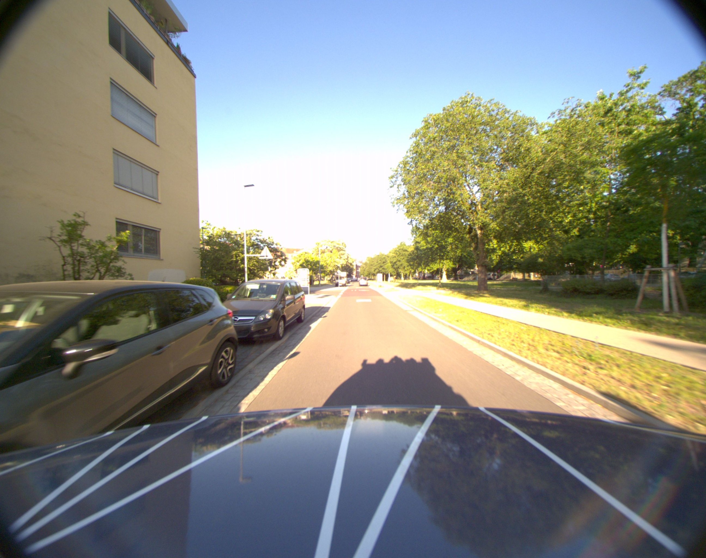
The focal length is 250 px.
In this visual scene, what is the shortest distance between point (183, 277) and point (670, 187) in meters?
19.2

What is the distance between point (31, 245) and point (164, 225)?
17.0 ft

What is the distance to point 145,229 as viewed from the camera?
36.9ft

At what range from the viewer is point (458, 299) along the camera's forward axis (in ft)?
53.6

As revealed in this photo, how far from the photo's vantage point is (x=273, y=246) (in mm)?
39172

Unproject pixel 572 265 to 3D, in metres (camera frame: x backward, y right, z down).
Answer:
(-27.28, 23.99, -1.81)

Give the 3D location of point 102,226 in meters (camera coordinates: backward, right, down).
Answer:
(-9.38, -9.54, -2.10)

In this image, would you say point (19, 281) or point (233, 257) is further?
point (233, 257)

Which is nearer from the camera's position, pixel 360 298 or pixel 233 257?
pixel 233 257

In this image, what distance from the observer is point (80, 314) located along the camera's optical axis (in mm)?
2038

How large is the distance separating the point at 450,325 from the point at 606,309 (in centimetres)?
566

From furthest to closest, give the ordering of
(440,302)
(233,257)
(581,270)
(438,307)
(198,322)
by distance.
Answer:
1. (581,270)
2. (440,302)
3. (233,257)
4. (438,307)
5. (198,322)

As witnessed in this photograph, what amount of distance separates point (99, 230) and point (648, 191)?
58.3 feet

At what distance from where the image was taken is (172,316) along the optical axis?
9.82 feet

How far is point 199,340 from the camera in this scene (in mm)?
3162

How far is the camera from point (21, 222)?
281 inches

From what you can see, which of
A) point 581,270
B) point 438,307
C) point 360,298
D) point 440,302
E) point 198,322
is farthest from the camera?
point 581,270

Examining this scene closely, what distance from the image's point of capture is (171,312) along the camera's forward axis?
9.72 ft

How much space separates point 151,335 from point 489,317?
9966 mm

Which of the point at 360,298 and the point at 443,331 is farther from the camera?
the point at 360,298

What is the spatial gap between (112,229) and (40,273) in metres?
2.78

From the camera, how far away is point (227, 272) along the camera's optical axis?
1394 cm

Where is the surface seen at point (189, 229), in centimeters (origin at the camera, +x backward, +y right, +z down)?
(-1401, -933, -297)
